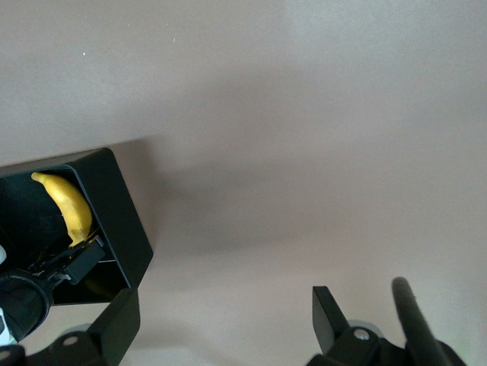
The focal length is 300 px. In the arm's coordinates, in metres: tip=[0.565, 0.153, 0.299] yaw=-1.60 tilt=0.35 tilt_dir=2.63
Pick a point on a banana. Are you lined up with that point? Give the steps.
Banana: pixel (73, 206)
Where the gripper would land: (270, 141)
Gap right in the image ≈ -0.297 m
Gap up in the image ≈ -0.096 m
Image right, in the arm's axes = (cos(yaw), sin(yaw)) = (cos(-1.60), sin(-1.60)) = (-0.029, -1.000)
Image up, in the arm's axes = (-sin(yaw), cos(yaw)) = (1.000, -0.029)
Move = gap right × image right + gap up × image up = -0.297 × (-0.029, -1.000) + (-0.096) × (1.000, -0.029) = (-0.087, 0.300) m
New position = tip + move = (0.565, 0.153) + (-0.087, 0.300) = (0.478, 0.453) m
Length of the move = √((-0.087)² + 0.300²) = 0.312 m
Lined up (within 0.02 m)? 0.312 ≥ 0.02, so no
